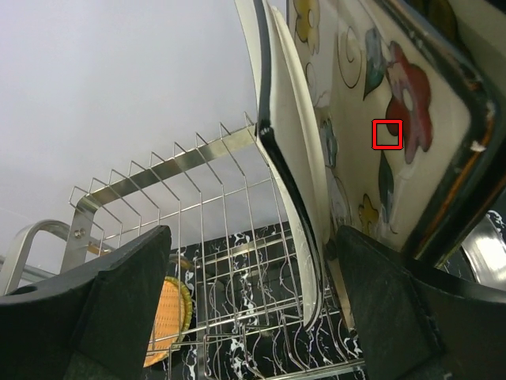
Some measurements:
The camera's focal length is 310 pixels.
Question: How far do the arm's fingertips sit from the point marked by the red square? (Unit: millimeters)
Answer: 74 mm

